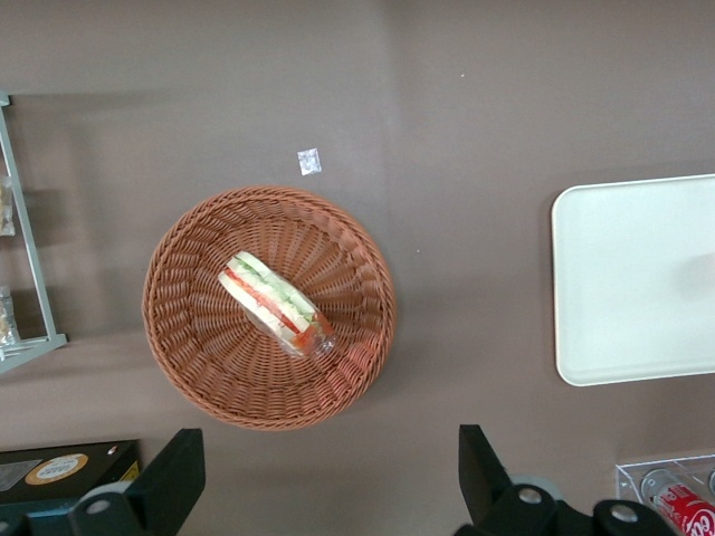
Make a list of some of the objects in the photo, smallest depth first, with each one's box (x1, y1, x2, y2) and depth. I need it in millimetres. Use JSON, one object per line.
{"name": "clear plastic package", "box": [218, 251, 336, 358], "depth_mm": 461}
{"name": "clear plastic package", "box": [0, 286, 20, 346], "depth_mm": 466}
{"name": "clear plastic package", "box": [0, 176, 16, 236], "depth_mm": 469}
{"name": "light gray rack", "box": [0, 90, 67, 373], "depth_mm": 481}
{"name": "black box", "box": [0, 440, 140, 518], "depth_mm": 492}
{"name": "red soda can", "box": [641, 469, 715, 536], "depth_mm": 524}
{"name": "small silver square", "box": [297, 149, 322, 176], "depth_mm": 539}
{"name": "brown wicker basket", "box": [143, 186, 395, 430], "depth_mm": 553}
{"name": "white tray", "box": [552, 175, 715, 386], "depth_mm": 561}

